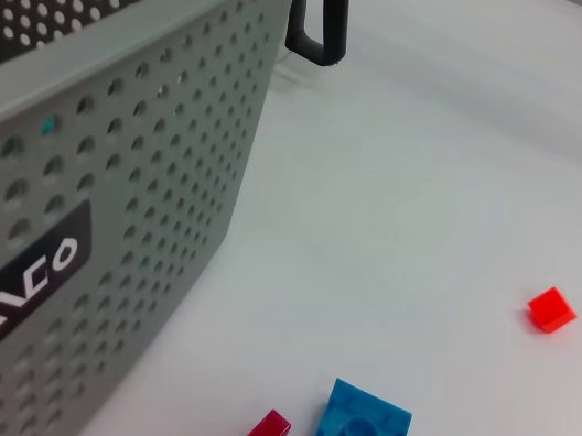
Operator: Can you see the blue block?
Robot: Yes.
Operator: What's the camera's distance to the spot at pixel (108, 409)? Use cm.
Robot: 24.3cm.
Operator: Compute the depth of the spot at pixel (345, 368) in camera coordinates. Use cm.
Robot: 28.3cm.
